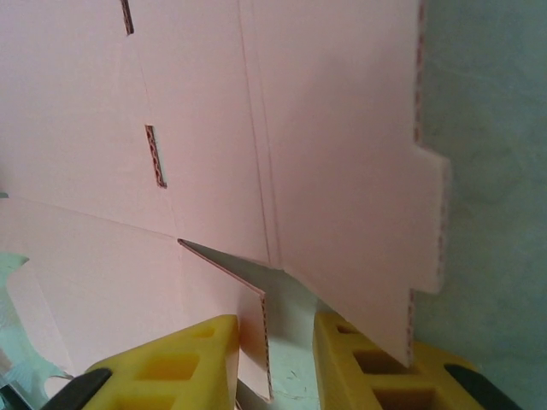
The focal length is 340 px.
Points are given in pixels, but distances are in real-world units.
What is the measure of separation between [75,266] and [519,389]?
0.605 ft

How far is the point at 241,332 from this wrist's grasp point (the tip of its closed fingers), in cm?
1.6

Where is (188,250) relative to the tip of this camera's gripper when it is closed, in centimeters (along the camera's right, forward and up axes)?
(-2.8, 1.7, 2.1)

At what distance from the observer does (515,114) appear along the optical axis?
0.175 ft

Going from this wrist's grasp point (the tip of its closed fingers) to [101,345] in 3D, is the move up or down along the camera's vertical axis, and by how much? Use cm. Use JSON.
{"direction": "down", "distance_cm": 4.3}

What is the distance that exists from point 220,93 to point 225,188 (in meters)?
0.02

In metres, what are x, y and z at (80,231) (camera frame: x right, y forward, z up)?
(-0.089, 0.156, -0.012)

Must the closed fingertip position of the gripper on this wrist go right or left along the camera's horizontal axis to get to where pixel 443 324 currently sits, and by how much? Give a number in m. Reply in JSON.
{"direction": "right", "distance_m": 0.036}

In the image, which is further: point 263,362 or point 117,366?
point 263,362

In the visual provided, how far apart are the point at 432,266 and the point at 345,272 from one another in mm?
18

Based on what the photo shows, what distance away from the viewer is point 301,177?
73 millimetres

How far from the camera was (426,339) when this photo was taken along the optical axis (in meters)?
0.08

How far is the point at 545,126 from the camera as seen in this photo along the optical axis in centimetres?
5.2

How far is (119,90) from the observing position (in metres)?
0.10

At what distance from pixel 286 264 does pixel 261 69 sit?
46 millimetres

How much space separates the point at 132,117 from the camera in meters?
0.10

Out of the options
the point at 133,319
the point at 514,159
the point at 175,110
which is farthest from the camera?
the point at 133,319

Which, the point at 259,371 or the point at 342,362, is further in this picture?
the point at 259,371

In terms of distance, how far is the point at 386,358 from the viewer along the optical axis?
7.1 centimetres

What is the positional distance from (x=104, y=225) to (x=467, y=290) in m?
0.13

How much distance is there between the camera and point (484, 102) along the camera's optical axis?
55 mm

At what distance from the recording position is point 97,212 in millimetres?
140

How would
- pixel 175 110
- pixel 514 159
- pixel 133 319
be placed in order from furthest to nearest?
pixel 133 319 > pixel 175 110 > pixel 514 159

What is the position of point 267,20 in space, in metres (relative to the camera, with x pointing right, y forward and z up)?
(0.000, 0.067, 0.037)

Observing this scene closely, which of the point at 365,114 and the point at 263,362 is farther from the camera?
the point at 263,362

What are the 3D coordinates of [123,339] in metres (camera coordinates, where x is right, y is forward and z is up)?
(-0.073, 0.166, -0.067)
